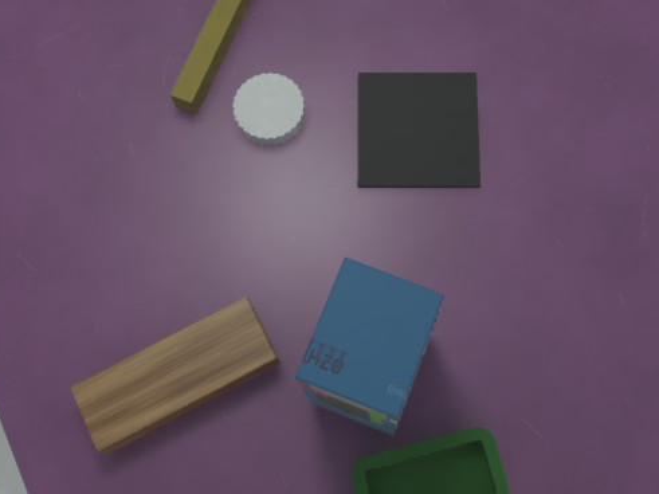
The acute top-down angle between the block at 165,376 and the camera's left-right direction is 27 degrees.
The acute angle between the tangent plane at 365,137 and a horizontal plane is 0 degrees.
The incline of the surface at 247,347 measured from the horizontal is 0 degrees.
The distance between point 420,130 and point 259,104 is 96 millimetres.
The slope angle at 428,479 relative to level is 0 degrees.
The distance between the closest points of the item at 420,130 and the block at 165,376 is 90 millimetres.
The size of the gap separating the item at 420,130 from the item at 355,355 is 69 millimetres.
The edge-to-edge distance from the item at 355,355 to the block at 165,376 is 24 millimetres.
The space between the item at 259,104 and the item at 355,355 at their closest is 105 millimetres.
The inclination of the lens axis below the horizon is 75 degrees.
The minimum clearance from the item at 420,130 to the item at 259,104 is 31 millimetres.
